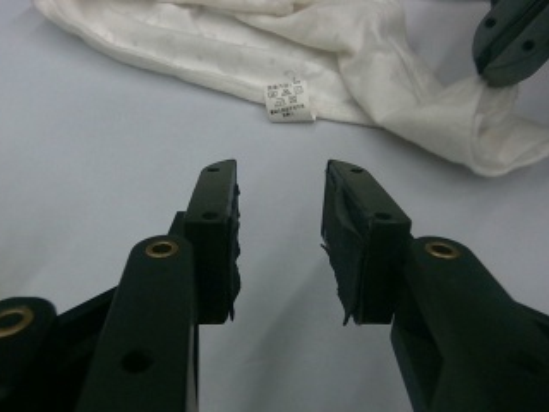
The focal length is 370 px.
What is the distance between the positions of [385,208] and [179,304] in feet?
0.157

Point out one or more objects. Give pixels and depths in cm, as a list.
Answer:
- care label (287, 100): 17.8 cm

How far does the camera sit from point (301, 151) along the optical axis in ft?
0.546

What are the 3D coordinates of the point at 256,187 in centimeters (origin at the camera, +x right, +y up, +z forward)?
(-0.8, 0.8, 15.9)

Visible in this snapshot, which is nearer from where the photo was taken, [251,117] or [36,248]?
[36,248]

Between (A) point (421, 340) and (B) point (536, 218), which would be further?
(B) point (536, 218)

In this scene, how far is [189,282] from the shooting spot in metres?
0.064

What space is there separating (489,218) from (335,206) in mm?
80

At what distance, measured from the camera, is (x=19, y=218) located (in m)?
0.162

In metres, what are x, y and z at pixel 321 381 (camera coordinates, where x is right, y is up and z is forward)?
(0.015, -0.056, 0.118)

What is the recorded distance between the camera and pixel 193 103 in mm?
189

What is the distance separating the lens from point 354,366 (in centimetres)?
12.0

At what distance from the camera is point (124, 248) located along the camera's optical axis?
0.490 ft

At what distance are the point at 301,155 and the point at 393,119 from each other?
41mm

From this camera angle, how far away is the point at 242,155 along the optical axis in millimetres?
168

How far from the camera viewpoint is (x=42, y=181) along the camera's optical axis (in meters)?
0.172

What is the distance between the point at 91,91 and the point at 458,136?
18.5 centimetres

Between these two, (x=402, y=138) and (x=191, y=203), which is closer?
(x=191, y=203)
